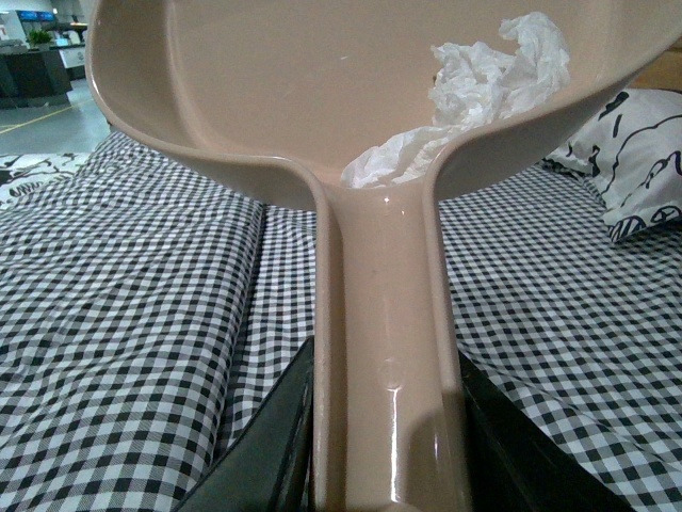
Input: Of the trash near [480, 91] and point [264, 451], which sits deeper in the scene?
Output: trash near [480, 91]
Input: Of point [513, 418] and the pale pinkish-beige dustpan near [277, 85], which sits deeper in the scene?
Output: pale pinkish-beige dustpan near [277, 85]
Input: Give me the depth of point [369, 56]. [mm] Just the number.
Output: 186
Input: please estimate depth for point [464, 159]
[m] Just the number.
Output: 0.098
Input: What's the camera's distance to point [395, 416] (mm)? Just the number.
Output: 81
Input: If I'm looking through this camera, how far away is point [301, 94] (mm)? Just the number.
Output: 190
